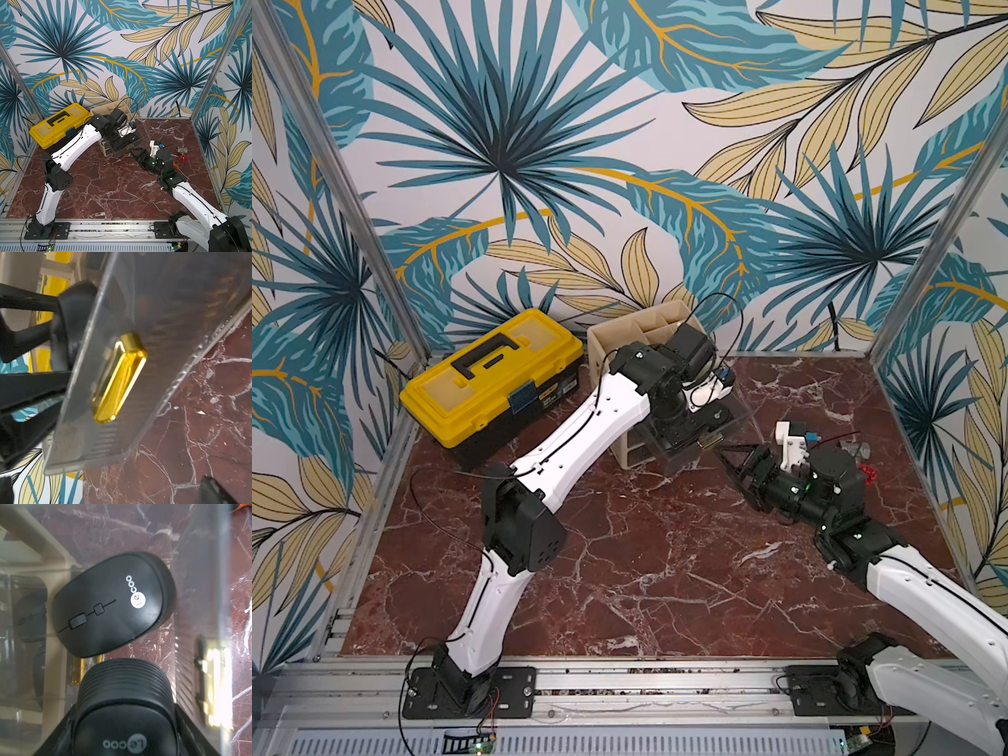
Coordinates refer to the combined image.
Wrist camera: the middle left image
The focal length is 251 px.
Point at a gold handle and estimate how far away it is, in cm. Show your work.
Pixel: (118, 379)
Opposite edges: (103, 372), (132, 386)
Size in the image = √((132 - 103)² + (386 - 372)²) = 32 px
True size ≈ 1.4 cm
Distance = focal length · true size / size in the image = 251 · 1.4 / 32 = 11.0 cm
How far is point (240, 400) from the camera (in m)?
0.278
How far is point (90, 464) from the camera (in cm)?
17.9
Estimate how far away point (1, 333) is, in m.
0.180
